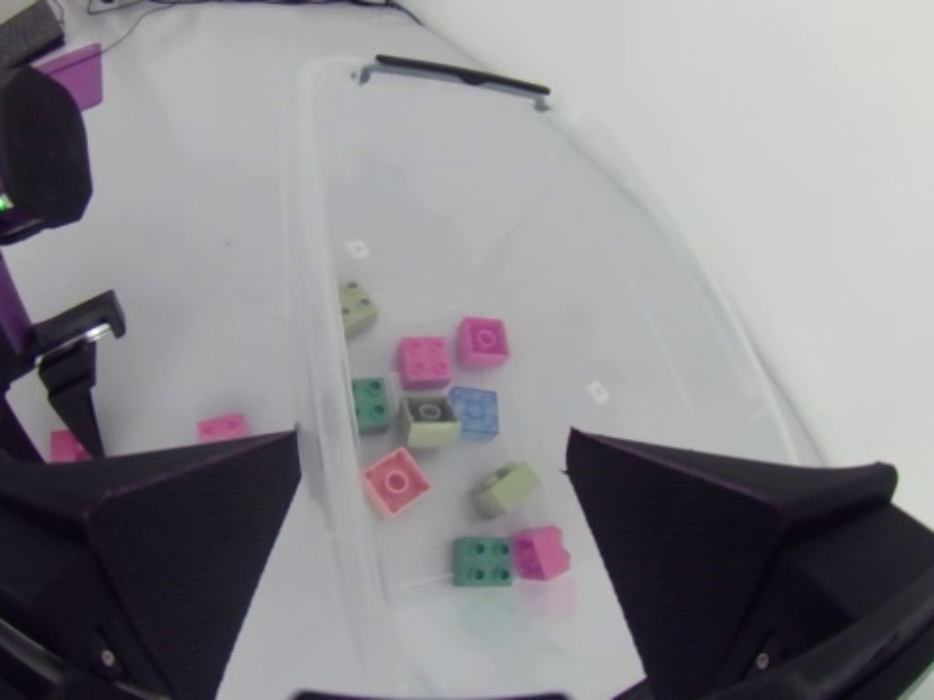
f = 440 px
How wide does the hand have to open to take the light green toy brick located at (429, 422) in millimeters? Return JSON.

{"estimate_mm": 37}

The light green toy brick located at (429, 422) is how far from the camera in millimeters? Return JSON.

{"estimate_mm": 264}

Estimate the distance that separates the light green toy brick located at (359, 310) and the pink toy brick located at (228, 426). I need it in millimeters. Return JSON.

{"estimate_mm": 120}

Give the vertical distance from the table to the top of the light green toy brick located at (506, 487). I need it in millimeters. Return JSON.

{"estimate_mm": 24}

